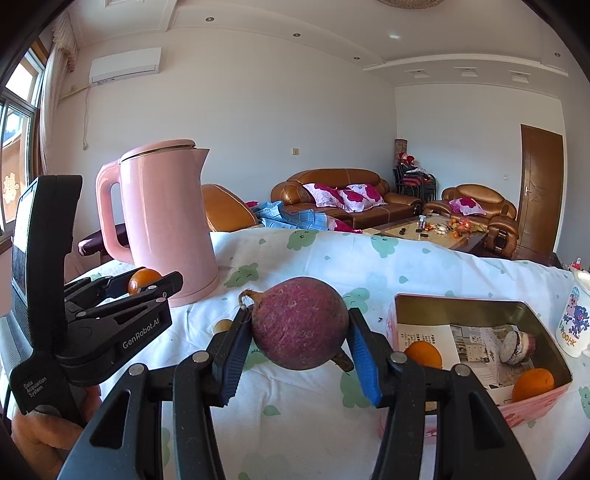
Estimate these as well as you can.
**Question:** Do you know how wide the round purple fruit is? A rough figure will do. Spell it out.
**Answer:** forty-six millimetres

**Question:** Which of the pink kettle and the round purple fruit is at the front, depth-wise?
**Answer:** the round purple fruit

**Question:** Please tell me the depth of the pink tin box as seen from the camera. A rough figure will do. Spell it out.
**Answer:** one hundred seventy-four millimetres

